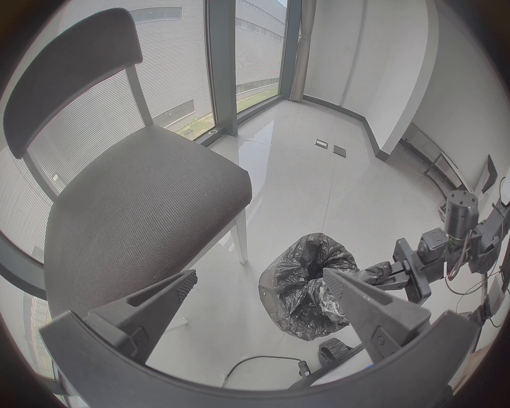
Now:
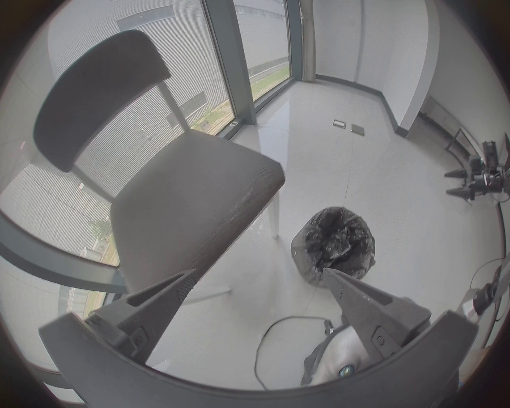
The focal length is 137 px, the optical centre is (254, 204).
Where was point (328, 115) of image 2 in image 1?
[312, 135]
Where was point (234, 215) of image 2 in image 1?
[159, 250]
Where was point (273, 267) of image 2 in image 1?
[239, 298]
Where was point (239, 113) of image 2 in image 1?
[220, 122]
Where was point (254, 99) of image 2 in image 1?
[238, 110]
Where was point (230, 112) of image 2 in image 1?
[212, 120]
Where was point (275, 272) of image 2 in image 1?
[241, 304]
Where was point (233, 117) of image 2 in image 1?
[213, 125]
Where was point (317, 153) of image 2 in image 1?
[297, 172]
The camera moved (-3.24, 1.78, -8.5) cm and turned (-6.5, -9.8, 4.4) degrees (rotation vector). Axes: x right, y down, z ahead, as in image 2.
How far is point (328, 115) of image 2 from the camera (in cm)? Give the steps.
Same point in image 1: (312, 135)
Lens distortion: too large to triangulate
Estimated depth ≈ 104.9 cm
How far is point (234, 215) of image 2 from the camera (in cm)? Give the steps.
Same point in image 1: (159, 250)
Lens distortion: too large to triangulate
Estimated depth ≈ 20.4 cm
